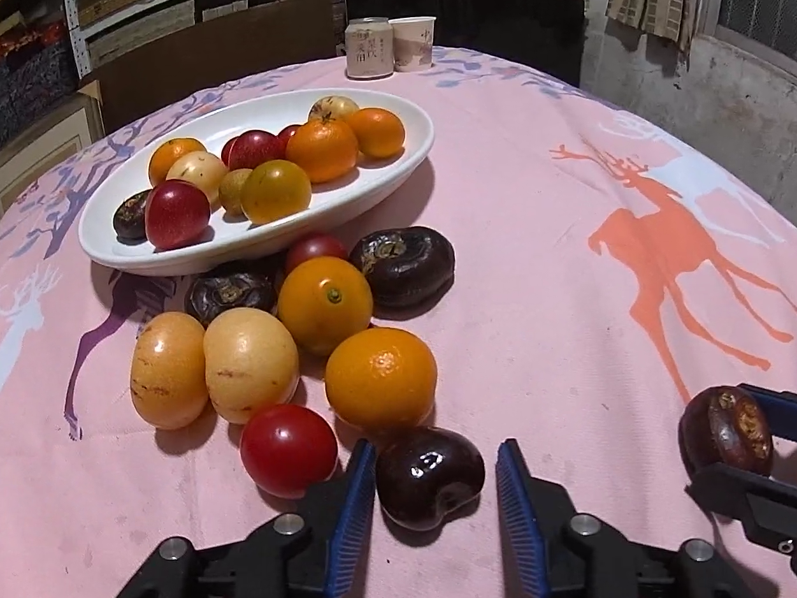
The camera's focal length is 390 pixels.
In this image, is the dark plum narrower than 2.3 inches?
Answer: yes
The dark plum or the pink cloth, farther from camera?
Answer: the pink cloth
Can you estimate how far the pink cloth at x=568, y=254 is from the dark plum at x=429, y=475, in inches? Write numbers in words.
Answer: six inches
